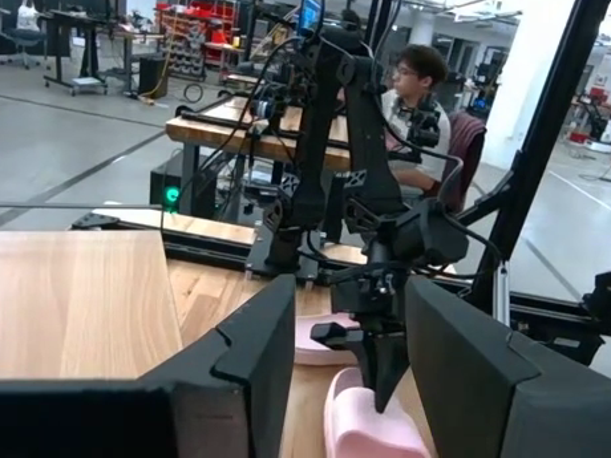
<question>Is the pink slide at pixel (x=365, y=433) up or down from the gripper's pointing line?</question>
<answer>down</answer>
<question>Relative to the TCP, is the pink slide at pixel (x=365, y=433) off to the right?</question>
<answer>yes</answer>
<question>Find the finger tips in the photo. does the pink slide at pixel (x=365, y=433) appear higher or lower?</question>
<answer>lower</answer>
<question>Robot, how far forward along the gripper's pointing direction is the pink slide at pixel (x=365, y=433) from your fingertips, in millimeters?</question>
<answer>226 millimeters</answer>
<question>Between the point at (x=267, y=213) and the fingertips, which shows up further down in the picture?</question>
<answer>the fingertips</answer>
